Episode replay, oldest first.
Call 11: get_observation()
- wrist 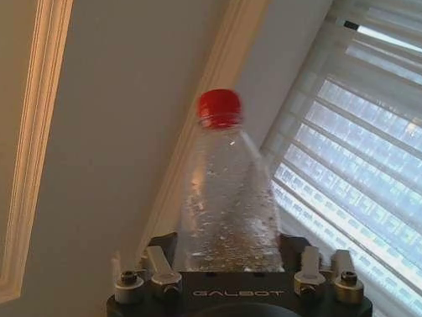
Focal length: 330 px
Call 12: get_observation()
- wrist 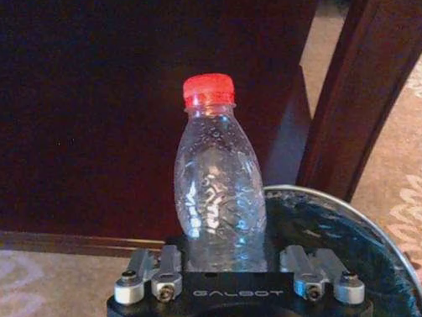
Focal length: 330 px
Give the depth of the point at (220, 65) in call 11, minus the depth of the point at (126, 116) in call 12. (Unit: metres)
1.46 meters

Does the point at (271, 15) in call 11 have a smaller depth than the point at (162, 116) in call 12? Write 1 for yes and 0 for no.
0

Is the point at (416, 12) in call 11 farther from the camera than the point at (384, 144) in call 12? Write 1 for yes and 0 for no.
1

